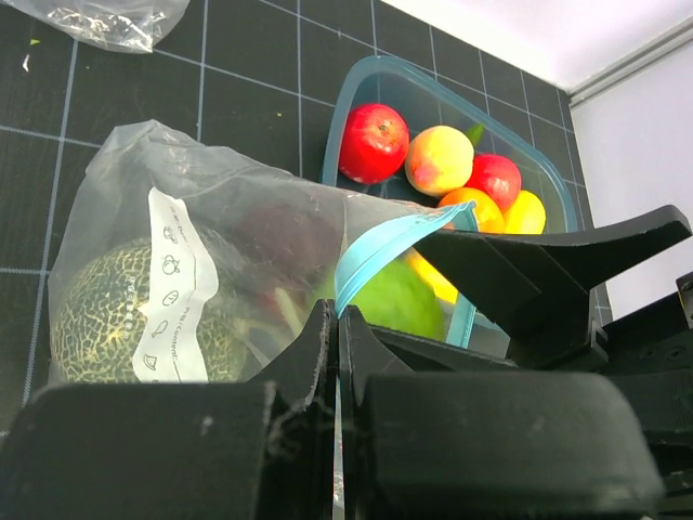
**Question:** Estimate depth: the spot at [480, 89].
**Answer:** Judging by eye, the spot at [480, 89] is 652 mm from the camera.

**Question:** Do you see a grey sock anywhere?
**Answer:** No.

**Question:** Say the depth of the teal zipper.
**Answer:** Relative to the camera, the teal zipper sits at a depth of 134 mm.

**Question:** camera to the spot at [323, 151] distance pls
**Answer:** The photo places the spot at [323, 151] at a depth of 463 mm.

